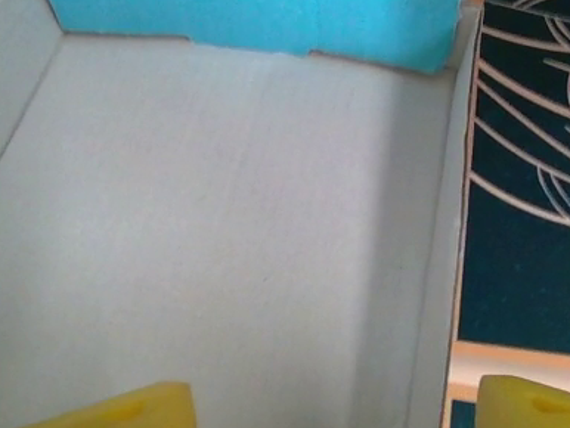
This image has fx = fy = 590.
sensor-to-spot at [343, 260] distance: 143 mm.
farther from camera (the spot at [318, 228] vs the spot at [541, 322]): The spot at [541, 322].
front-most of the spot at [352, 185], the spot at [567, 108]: The spot at [352, 185].
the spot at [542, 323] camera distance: 426 mm.
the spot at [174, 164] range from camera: 165 mm.
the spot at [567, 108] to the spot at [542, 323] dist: 171 mm.
